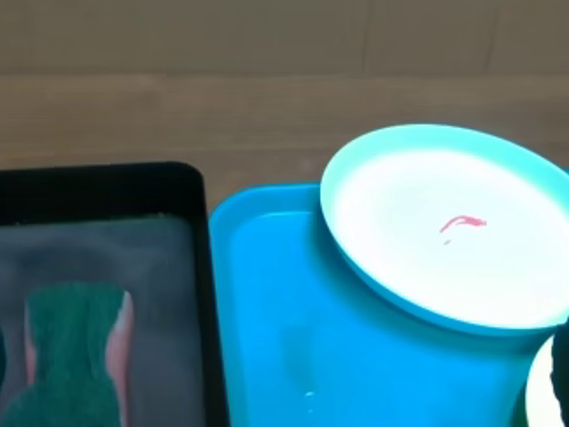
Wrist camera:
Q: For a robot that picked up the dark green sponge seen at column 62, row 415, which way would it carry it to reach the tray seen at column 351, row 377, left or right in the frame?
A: right
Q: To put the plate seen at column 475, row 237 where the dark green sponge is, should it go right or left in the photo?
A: left
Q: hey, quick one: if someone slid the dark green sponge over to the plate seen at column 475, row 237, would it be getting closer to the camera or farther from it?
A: farther
